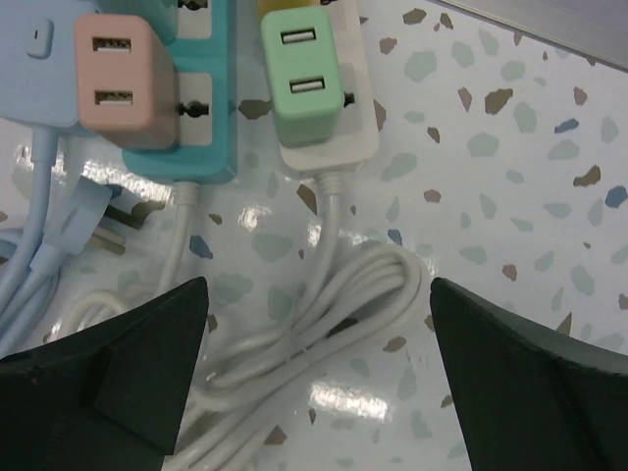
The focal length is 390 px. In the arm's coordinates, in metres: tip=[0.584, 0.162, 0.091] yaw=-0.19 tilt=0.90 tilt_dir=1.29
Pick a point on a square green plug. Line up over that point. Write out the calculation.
Square green plug: pixel (297, 34)
Going straight down, the gripper lands at: (308, 276)
Error right in the image: about -0.008 m
Error up in the image: about 0.091 m
Image right, in the arm's axes = (cos(yaw), sin(yaw)) = (cos(-0.19), sin(-0.19)) = (0.982, -0.189)
Image up, in the arm's axes = (-sin(yaw), cos(yaw)) = (0.189, 0.982)
Move = error right * image right + error up * image up = -0.008 * (0.982, -0.189) + 0.091 * (0.189, 0.982) = (0.009, 0.091) m
Goal = tip + move = (0.584, 0.162) + (0.009, 0.091) = (0.593, 0.253) m
Distance to move = sqrt(0.009^2 + 0.091^2) = 0.091 m
Lined up before moving (within 0.02 m)? 0.091 >= 0.02, so no
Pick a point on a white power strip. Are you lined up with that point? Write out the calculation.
White power strip: pixel (354, 142)
Going straight down, the gripper lands at: (308, 276)
Error right in the image: about 0.021 m
Error up in the image: about 0.066 m
Image right, in the arm's axes = (cos(yaw), sin(yaw)) = (cos(-0.19), sin(-0.19)) = (0.982, -0.189)
Image up, in the arm's axes = (-sin(yaw), cos(yaw)) = (0.189, 0.982)
Move = error right * image right + error up * image up = 0.021 * (0.982, -0.189) + 0.066 * (0.189, 0.982) = (0.033, 0.061) m
Goal = tip + move = (0.584, 0.162) + (0.033, 0.061) = (0.617, 0.223) m
Distance to move = sqrt(0.033^2 + 0.061^2) = 0.069 m
Lined up (within 0.02 m)? 0.069 >= 0.02, so no
